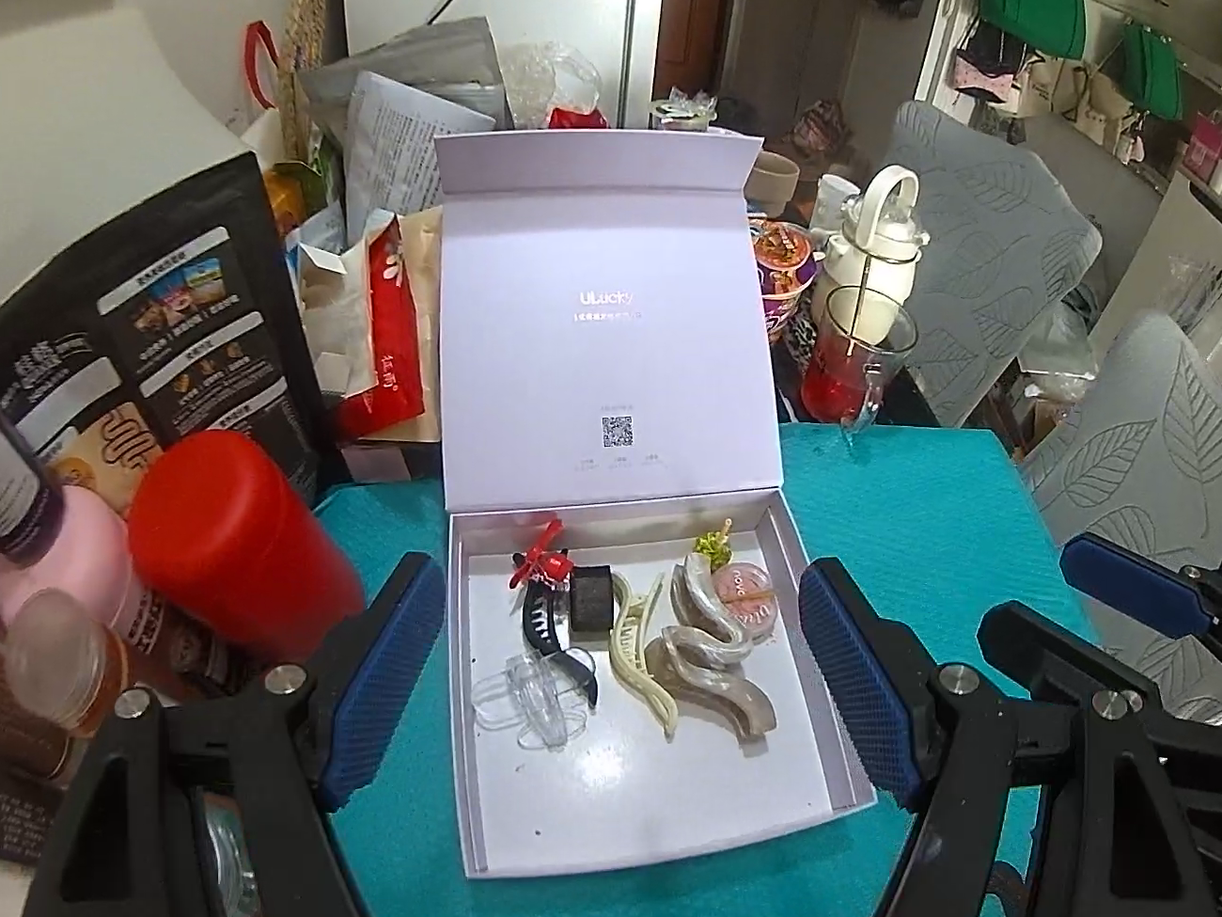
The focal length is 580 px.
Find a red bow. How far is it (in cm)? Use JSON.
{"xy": [534, 561], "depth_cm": 34.5}
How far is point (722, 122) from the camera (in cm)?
306.5
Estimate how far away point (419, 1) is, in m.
0.679
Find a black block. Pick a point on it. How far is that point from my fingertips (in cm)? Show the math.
Where the fingertips would meet: at (613, 558), depth ≈ 13.1 cm
Black block: at (593, 599), depth ≈ 33.5 cm
Forward = object depth - fingertip depth = 33.5 - 13.1 = 20.4 cm
Right of the fingertips ≈ -1.2 cm
Down from the fingertips ≈ 8.1 cm
Straight-line distance = sqrt(forward^2 + right^2 + down^2) = sqrt(20.4^2 + (-1.2)^2 + 8.1^2) = 22.0 cm
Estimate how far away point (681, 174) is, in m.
0.388
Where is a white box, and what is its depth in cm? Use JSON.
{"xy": [657, 825], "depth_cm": 27.3}
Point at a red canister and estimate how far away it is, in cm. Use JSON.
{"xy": [239, 538], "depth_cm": 22.9}
